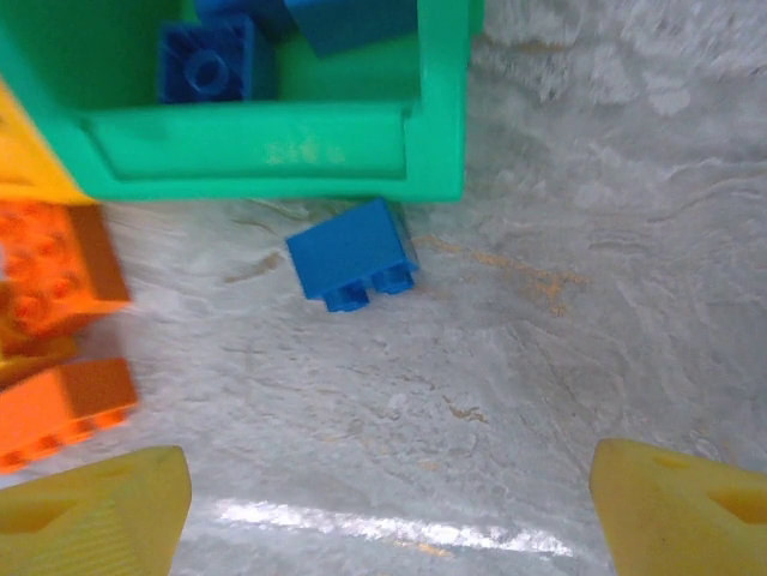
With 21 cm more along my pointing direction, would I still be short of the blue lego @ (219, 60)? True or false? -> false
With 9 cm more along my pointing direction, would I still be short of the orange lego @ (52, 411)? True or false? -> false
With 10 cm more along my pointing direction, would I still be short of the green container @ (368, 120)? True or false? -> false
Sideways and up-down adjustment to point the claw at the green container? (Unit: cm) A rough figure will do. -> 1 cm to the left / 6 cm up
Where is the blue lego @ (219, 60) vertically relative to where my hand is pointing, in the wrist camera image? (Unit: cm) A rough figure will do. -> 7 cm up
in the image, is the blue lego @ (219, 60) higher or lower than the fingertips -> higher
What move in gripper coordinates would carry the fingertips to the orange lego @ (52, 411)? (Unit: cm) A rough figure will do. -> 11 cm to the left / 3 cm down / 5 cm forward
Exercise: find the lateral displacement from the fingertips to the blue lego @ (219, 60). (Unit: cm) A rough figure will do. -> 5 cm to the left
